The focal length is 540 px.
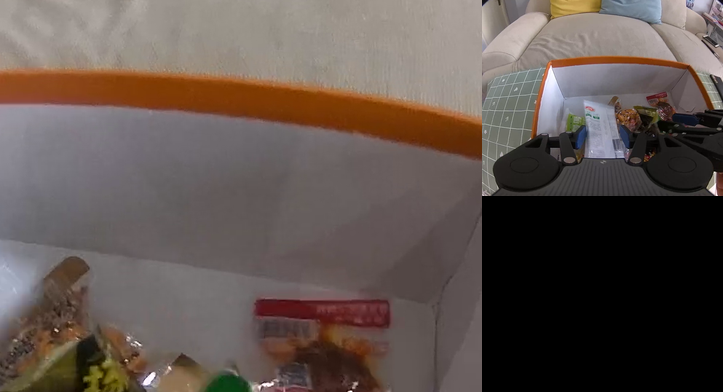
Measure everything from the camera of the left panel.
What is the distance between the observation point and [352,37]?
0.40 metres

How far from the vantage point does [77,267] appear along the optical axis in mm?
240

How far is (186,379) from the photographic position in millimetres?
205

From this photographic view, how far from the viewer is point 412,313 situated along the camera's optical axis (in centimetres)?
24.0

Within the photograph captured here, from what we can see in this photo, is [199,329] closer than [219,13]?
Yes

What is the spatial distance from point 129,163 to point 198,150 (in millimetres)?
30

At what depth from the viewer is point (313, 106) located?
177 mm

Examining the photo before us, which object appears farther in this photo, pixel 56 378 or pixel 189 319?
pixel 189 319

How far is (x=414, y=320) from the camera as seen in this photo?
237 millimetres

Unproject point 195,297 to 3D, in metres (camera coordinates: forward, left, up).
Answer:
(0.247, 0.021, -0.046)

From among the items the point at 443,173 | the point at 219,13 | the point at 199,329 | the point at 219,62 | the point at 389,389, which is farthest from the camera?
the point at 219,13

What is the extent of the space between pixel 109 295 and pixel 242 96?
0.12 meters

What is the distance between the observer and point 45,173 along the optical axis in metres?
0.22

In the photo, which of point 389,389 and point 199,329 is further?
point 199,329

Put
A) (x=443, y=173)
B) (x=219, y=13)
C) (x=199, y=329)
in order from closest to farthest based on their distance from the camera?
(x=443, y=173) → (x=199, y=329) → (x=219, y=13)

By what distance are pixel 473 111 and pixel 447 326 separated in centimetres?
19.9

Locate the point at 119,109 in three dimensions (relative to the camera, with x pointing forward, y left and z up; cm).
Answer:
(19.2, 4.3, 3.2)

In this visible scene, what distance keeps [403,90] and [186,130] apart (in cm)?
22.5

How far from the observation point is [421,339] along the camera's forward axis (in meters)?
0.23

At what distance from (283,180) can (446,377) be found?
0.10 metres

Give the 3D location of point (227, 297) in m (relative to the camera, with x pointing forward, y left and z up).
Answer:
(0.247, 0.006, -0.046)

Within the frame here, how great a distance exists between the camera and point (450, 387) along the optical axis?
7.60 inches

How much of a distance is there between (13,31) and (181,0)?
0.475 ft
